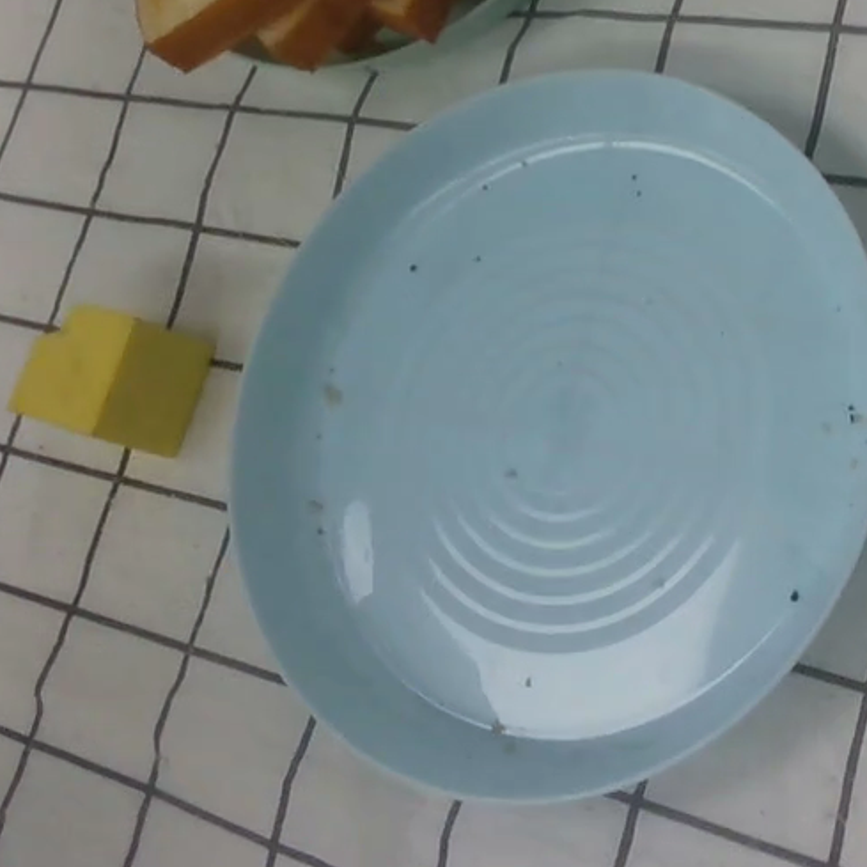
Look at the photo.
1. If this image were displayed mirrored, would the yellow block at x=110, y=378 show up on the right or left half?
right
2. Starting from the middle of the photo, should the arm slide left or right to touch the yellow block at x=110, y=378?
left
